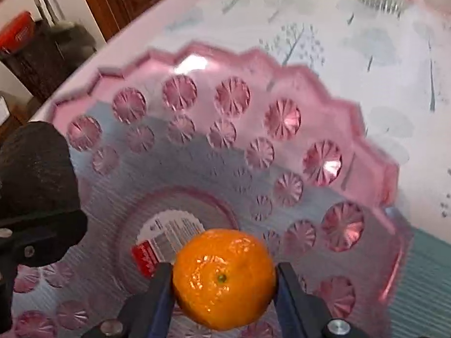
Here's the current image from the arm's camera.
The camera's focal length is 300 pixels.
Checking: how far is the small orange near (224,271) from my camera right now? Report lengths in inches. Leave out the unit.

4.0

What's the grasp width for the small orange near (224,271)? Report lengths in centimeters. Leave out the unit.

3.8

